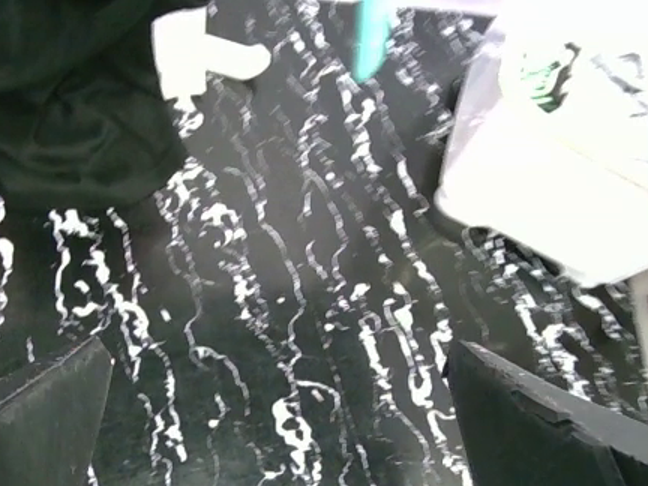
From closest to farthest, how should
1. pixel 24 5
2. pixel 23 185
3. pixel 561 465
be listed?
pixel 561 465, pixel 24 5, pixel 23 185

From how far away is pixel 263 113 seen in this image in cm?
62.5

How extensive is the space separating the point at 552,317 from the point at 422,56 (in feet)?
1.246

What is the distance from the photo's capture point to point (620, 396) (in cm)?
60.2

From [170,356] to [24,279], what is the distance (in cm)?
12.6

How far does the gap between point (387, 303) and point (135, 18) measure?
0.322 m

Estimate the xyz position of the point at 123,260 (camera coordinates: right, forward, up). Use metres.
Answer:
(-0.166, 0.474, -0.014)

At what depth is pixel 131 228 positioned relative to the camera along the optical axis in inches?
19.38

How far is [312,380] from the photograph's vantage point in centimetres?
48.2

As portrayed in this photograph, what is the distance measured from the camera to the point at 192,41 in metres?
0.576

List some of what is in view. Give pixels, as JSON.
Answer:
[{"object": "hanger", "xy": [371, 0]}]

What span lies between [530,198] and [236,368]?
1.079 ft

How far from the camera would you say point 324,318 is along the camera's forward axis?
0.519 metres

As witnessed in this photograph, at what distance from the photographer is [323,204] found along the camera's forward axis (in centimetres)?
58.8

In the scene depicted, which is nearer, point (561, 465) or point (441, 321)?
point (561, 465)

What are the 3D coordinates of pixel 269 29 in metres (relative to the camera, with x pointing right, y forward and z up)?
(-0.066, 0.702, 0.252)

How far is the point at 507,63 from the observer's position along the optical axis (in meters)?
0.527

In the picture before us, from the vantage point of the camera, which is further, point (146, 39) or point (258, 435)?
point (146, 39)
